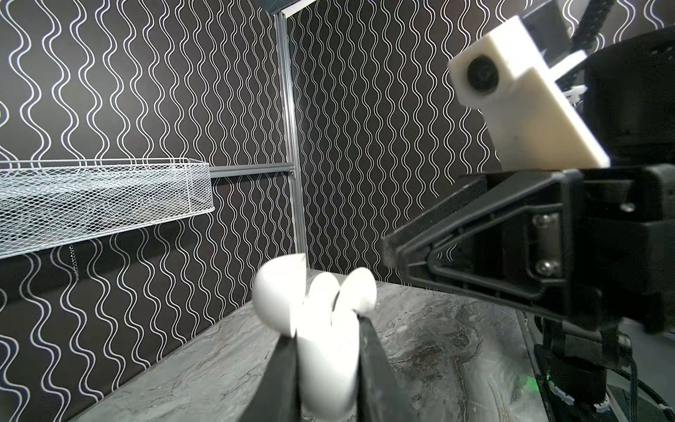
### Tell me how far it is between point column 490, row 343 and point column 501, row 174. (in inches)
The distance from point column 490, row 343 to point column 501, row 174 is 21.1 in.

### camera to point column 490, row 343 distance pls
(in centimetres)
From the lens, point column 490, row 343 is about 50.6 cm away.

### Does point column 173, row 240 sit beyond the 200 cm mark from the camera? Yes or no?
no

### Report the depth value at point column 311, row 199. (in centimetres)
In this image, the depth of point column 311, row 199 is roughly 99.2 cm.

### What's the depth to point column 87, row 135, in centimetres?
The distance between the lens and point column 87, row 135 is 47.3 cm.

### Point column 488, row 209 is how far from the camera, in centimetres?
From the viewpoint of this photo, point column 488, row 209 is 11.1 cm away.

